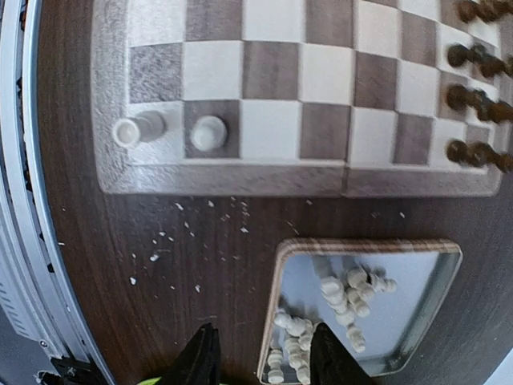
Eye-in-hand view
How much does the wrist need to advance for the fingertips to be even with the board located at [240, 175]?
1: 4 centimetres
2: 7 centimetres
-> 2
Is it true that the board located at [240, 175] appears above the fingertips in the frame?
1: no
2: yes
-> 2
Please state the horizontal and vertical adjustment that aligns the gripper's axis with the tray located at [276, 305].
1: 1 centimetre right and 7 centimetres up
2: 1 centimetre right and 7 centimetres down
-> 2
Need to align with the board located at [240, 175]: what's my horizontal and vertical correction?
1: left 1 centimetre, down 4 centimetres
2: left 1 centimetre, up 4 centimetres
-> 2
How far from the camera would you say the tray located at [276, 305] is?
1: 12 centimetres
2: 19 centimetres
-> 2
